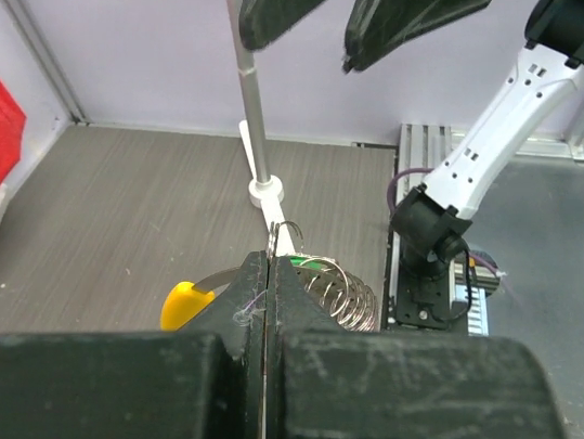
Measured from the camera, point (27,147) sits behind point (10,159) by 231 mm.
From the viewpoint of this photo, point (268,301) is 100 mm away.
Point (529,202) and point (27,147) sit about 929 mm from each other.
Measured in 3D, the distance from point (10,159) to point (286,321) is 661 mm.
